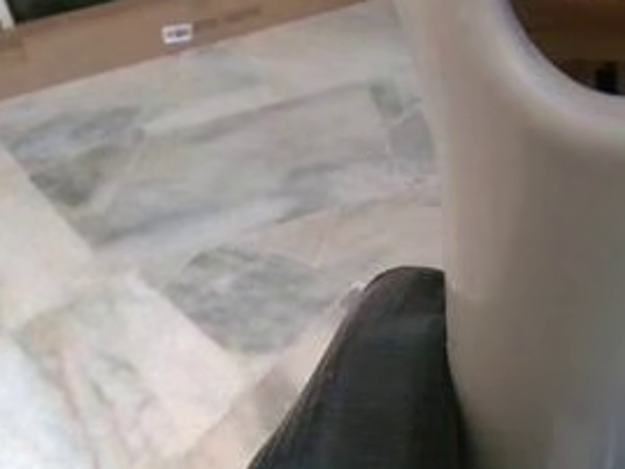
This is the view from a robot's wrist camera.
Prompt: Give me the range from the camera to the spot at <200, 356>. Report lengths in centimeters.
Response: 121.5 centimeters

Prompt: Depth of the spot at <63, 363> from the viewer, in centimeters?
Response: 123.6 centimeters

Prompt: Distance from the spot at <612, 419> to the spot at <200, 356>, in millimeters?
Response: 1169 millimeters

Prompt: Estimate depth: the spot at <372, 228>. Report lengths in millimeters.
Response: 1364 millimeters

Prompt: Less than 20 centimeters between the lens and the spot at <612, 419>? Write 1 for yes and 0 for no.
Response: 1

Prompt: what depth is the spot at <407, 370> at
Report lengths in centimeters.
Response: 7.2 centimeters

